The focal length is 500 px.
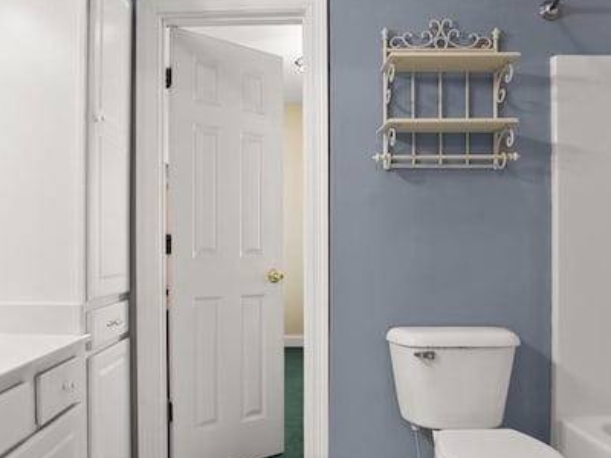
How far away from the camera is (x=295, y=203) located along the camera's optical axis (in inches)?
202

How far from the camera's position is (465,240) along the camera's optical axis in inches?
81.9

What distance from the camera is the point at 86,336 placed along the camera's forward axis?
147 cm

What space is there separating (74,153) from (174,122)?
0.72 m

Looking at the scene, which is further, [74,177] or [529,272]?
[529,272]

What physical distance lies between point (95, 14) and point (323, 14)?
893 mm

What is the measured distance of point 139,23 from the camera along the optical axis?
205 cm

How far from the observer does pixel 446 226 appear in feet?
6.82

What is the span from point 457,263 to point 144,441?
4.85ft

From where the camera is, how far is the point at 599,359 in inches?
81.3

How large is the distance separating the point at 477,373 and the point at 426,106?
106 centimetres

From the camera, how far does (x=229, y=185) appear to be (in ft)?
7.76

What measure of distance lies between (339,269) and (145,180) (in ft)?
2.87

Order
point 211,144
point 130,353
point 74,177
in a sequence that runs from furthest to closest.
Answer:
point 211,144
point 130,353
point 74,177

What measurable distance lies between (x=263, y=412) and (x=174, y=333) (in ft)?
2.19

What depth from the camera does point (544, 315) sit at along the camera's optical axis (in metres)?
2.08

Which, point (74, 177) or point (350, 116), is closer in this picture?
point (74, 177)

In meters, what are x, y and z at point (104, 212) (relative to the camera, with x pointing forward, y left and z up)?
(1.70, 0.71, 0.06)

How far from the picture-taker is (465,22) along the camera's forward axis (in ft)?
7.00

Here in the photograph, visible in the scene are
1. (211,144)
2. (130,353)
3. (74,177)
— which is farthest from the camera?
(211,144)

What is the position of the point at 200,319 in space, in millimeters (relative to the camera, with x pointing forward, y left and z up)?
(2223, 483, -419)

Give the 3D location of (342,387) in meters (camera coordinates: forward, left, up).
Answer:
(2.01, -0.15, -0.65)

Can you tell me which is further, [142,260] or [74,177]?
[142,260]
